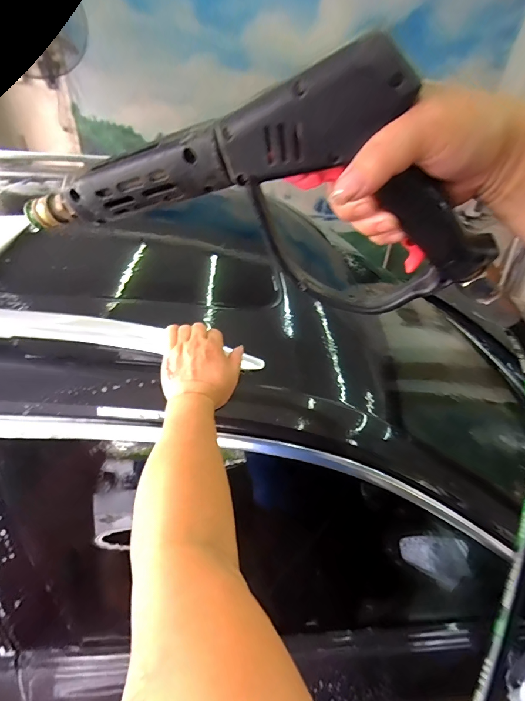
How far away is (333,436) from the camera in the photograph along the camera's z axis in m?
0.68

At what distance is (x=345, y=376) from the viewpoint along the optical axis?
92.9cm

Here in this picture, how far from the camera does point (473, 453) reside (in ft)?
5.29

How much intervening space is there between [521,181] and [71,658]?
861mm

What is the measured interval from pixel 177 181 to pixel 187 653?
0.882 ft

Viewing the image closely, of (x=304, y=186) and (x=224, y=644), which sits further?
(x=304, y=186)

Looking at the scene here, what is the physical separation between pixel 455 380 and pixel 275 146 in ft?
5.74

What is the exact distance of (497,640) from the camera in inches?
15.63

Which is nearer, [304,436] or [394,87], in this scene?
[394,87]

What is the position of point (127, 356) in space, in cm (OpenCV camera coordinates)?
(-19.2, 0.9, 51.6)

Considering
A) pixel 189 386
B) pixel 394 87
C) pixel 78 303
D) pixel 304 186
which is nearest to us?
pixel 394 87

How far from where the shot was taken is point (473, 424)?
1.65 m

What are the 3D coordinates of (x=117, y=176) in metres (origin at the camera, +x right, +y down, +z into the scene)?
(-0.100, -0.121, 0.252)

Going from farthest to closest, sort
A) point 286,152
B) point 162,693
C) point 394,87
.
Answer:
point 286,152 > point 394,87 > point 162,693

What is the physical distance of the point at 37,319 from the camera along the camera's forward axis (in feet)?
1.65

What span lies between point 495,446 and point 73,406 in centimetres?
175.4

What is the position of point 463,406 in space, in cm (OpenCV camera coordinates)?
(90.0, 25.1, 162.8)

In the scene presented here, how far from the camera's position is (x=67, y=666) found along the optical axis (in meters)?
0.60

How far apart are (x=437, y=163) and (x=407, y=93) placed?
0.04 meters

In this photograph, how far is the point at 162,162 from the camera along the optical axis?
0.781 feet

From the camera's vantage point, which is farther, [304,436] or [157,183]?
[304,436]

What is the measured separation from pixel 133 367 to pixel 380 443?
45.6cm

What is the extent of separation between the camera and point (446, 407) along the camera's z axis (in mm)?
1556
